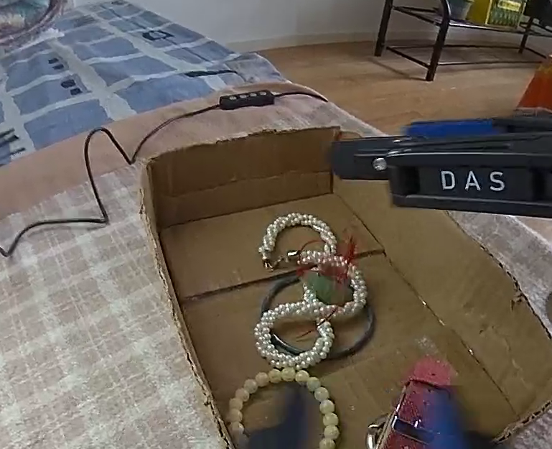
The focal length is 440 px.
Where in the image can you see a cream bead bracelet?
(326, 406)

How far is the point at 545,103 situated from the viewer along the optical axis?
135.7 centimetres

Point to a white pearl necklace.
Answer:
(294, 320)

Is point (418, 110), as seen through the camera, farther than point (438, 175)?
Yes

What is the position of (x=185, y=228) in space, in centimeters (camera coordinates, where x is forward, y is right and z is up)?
(33.7, -7.0, -0.2)

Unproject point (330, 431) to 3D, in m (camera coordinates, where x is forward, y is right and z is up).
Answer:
(0.203, 0.025, -0.102)

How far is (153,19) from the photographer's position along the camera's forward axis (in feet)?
3.296

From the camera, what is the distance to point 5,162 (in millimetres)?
458

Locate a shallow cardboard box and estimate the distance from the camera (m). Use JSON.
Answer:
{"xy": [510, 327], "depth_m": 0.223}

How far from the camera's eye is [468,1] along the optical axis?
5.532ft

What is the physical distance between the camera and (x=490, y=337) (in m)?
0.238

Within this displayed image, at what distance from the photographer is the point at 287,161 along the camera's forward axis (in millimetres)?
355

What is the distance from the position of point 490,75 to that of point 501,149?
2.163 m

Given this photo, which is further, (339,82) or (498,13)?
(498,13)

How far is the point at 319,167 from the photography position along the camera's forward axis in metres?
0.368

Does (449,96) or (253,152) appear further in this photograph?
(449,96)

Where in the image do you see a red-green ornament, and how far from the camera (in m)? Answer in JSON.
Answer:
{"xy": [326, 280], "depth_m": 0.287}

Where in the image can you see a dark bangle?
(359, 327)

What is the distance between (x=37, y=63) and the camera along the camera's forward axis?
2.479 ft

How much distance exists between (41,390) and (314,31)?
1.955 meters

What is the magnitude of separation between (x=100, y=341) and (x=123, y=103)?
40.4 cm

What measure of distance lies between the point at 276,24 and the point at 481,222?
5.453 ft

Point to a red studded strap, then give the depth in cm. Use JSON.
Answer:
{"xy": [413, 427], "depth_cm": 15.7}
